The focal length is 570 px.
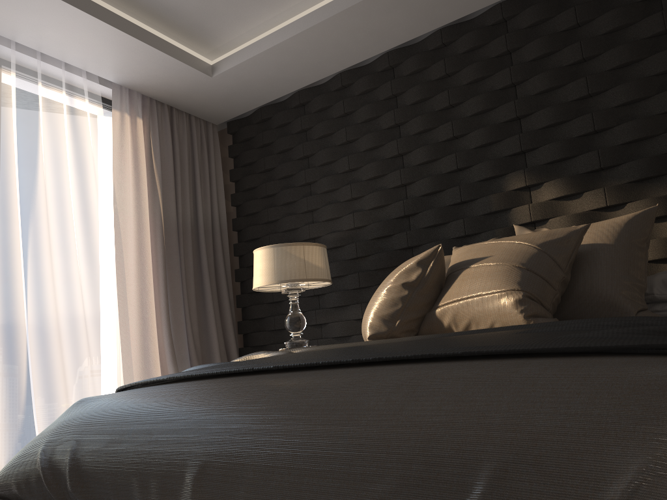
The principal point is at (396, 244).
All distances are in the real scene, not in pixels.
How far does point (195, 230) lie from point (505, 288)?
297 centimetres

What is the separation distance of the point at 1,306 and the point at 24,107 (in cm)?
114

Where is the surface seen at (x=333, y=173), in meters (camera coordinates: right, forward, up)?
(-0.44, 3.96, 0.49)

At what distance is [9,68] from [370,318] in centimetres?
258

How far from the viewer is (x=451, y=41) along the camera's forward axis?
11.4ft

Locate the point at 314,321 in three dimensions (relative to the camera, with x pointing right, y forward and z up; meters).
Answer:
(-0.56, 3.90, -0.53)

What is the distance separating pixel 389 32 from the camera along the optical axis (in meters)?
3.52

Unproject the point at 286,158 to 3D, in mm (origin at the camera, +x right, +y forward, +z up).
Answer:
(-814, 4235, 634)

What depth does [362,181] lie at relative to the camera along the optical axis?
3783 mm

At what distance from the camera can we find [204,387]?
141 cm

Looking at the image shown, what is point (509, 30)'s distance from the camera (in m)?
3.30

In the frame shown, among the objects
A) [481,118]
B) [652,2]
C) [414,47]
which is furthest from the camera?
[414,47]

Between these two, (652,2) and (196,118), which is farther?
(196,118)

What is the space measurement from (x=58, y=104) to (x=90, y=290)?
44.4 inches

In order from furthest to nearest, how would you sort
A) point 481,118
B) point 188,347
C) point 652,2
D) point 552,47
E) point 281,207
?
point 281,207 > point 188,347 > point 481,118 > point 552,47 > point 652,2

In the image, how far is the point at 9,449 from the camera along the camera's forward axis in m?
2.92

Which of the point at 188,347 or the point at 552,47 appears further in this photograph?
the point at 188,347

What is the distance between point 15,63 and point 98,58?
1.44ft

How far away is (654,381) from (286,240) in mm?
3534

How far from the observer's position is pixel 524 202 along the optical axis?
3.15m

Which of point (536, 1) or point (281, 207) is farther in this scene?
point (281, 207)

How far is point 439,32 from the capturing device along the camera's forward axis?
11.5 feet

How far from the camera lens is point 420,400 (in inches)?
38.4
